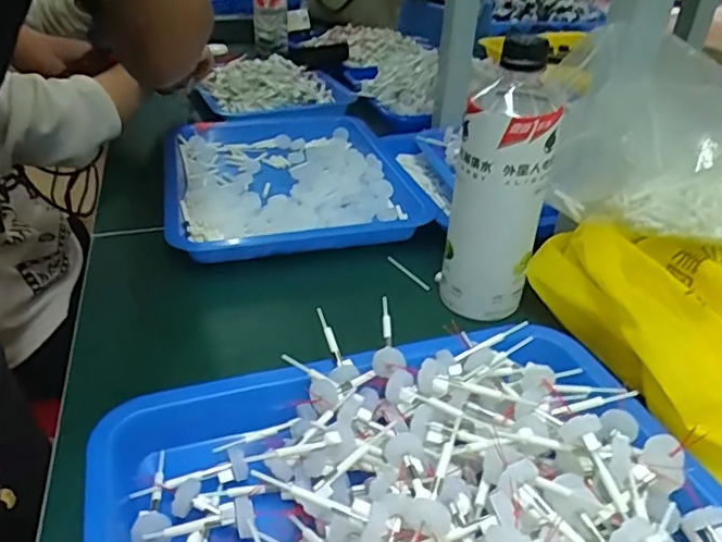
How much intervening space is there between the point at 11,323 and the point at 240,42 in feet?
2.536

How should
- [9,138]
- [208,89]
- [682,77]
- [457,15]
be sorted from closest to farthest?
[682,77] < [9,138] < [457,15] < [208,89]

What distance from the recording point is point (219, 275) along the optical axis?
0.579 meters

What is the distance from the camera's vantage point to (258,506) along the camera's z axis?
1.112ft

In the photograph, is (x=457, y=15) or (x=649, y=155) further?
(x=457, y=15)

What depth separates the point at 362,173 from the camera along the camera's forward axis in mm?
718

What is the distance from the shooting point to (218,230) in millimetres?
607

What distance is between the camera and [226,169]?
0.744 metres

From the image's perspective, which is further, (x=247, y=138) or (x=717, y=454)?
(x=247, y=138)

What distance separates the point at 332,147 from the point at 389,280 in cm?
31.1

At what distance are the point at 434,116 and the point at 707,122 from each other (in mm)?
415

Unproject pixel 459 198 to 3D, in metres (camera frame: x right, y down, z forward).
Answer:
(0.076, -0.056, 0.479)

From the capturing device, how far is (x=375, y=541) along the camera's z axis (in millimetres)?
291

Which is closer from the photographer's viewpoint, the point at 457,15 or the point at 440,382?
the point at 440,382

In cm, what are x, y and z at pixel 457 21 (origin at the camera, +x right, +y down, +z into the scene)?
(11.8, -30.9, 76.2)

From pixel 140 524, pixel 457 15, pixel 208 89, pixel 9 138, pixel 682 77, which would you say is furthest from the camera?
pixel 208 89

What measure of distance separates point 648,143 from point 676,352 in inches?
7.32

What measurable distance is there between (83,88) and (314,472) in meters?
0.567

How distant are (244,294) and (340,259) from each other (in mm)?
104

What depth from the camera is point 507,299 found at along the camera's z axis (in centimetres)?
50.2

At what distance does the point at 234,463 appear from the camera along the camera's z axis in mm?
359

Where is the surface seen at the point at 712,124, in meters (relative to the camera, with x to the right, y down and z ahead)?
(0.263, -0.110, 0.478)

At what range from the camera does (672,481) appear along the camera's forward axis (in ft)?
1.043
